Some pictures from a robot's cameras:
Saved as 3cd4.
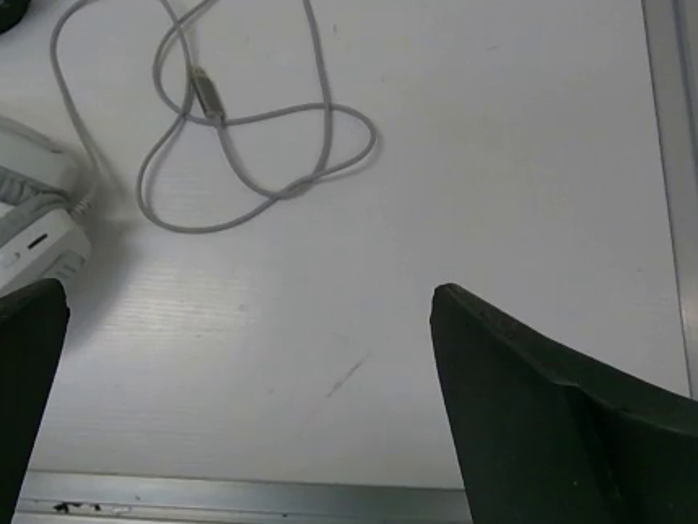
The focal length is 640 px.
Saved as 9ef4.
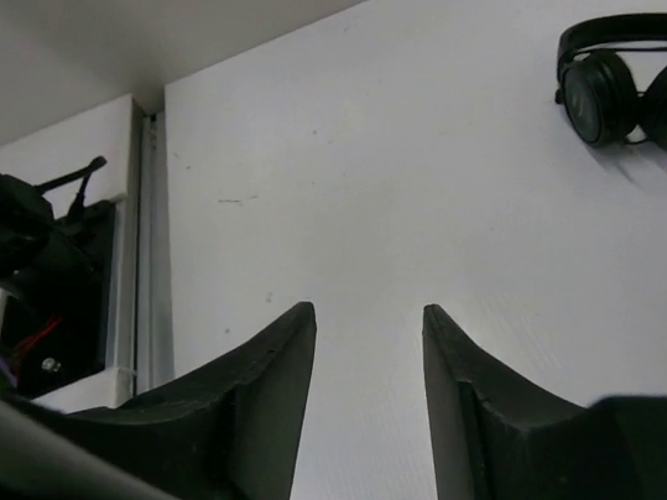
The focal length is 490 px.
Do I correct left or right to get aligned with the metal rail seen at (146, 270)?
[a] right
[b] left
[b]
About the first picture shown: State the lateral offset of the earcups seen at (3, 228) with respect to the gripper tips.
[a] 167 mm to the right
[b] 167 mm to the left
[b]
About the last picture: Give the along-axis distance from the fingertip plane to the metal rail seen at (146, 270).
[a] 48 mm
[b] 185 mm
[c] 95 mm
[b]
